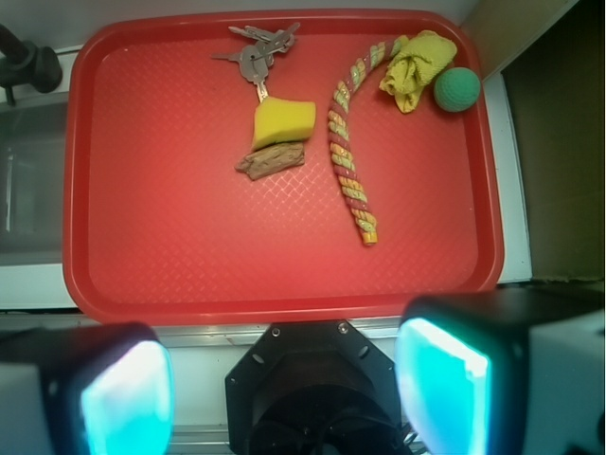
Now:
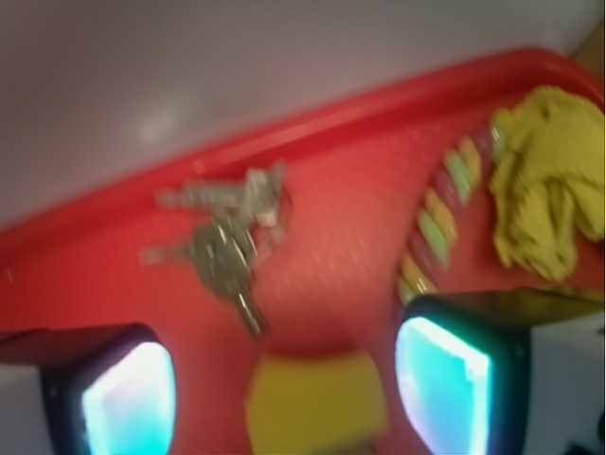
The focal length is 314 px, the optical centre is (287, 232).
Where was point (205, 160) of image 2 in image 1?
[259, 17]
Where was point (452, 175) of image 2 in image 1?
[370, 52]
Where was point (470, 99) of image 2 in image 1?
[391, 28]
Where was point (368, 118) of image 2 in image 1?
[341, 21]
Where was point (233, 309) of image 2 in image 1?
[254, 89]
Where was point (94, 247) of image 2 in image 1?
[186, 45]
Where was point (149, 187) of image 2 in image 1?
[226, 22]
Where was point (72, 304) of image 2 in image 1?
[167, 69]
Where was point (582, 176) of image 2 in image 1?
[420, 56]
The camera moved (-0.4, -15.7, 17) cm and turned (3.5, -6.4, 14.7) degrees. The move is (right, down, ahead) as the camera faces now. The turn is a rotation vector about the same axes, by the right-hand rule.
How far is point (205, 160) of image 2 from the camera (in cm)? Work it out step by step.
Same point in image 1: (259, 17)
Lens distortion: too large to triangulate
Depth ≈ 16.4 cm
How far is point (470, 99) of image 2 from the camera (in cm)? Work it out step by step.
Same point in image 1: (391, 28)
Lens distortion: too large to triangulate
Depth ≈ 15.8 cm
